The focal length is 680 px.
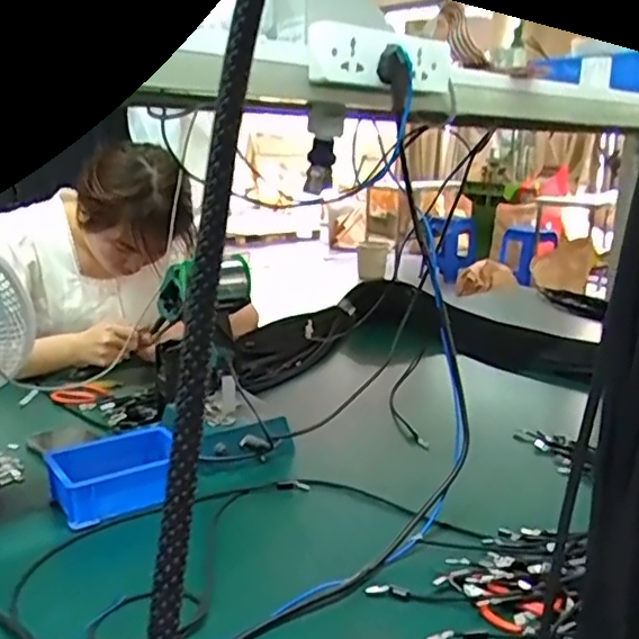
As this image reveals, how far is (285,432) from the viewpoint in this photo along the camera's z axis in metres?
0.89

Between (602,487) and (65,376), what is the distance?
91.0 cm

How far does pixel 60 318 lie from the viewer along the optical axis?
3.924ft

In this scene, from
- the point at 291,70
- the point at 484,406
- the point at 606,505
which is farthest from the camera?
the point at 484,406

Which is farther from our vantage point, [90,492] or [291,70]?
[90,492]

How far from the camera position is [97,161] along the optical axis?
108.3 centimetres

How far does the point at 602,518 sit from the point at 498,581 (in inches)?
7.18

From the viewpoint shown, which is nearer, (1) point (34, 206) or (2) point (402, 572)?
(2) point (402, 572)

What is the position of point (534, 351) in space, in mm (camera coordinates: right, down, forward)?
(401, 60, 1268)

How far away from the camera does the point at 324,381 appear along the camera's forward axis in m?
1.27

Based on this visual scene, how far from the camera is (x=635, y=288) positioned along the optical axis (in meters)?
0.34

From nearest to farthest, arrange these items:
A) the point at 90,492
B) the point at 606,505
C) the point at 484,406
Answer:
the point at 606,505
the point at 90,492
the point at 484,406

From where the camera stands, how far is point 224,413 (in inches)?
35.81

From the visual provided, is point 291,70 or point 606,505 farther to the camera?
point 291,70

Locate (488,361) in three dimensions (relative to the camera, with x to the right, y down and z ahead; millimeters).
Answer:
(313, 78, 1262)

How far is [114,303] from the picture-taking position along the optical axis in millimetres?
1275

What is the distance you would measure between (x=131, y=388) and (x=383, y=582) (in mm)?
582

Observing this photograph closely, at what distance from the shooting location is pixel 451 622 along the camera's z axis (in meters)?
0.58

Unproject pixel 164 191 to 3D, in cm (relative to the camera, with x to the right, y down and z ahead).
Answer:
(-24.5, -20.2, 108.2)

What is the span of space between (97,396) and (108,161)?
1.213 feet

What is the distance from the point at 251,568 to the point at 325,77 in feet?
1.51

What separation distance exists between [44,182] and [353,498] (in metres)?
1.22

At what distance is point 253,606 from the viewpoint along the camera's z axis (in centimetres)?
60.5
